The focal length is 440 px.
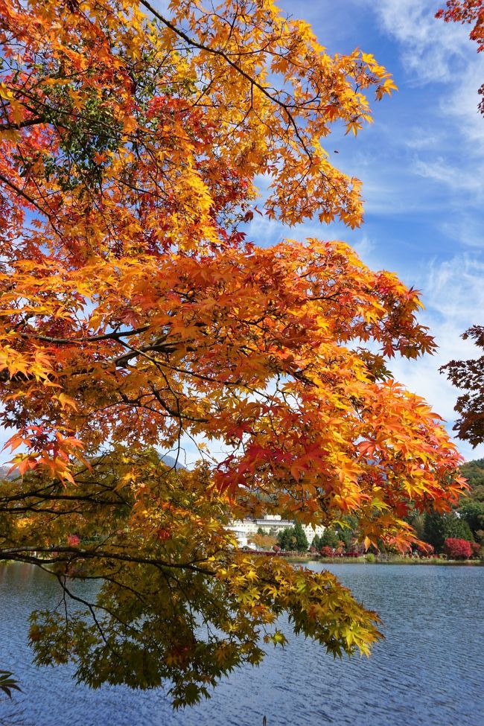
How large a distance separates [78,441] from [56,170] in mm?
4054

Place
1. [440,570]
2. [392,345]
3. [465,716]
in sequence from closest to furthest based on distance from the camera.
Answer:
1. [392,345]
2. [465,716]
3. [440,570]

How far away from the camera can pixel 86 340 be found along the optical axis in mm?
3988

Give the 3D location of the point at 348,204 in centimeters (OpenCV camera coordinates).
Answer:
(147, -219, 608)

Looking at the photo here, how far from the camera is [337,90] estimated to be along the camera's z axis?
4738 mm

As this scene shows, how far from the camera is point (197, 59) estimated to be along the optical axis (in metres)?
5.30

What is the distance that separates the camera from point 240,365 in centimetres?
333

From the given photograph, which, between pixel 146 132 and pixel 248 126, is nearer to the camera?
pixel 146 132

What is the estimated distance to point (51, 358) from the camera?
3459mm

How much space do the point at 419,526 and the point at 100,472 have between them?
78845 millimetres

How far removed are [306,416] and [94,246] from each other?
387cm

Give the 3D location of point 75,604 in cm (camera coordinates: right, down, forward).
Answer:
(-952, 1380, 2516)

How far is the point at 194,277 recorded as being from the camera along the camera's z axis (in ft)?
10.7

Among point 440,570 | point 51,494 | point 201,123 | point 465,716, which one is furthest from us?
point 440,570

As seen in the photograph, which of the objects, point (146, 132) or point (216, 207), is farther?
point (216, 207)

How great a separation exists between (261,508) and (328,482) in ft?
8.07

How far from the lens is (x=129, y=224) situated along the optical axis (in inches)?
235

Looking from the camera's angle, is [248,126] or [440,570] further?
[440,570]

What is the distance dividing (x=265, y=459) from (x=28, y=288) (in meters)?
2.32

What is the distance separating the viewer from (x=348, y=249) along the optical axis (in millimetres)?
4125

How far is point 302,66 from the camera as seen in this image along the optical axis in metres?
4.75

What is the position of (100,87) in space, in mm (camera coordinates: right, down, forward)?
(-1502, -2916, 4656)

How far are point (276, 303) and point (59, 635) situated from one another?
25.0 feet
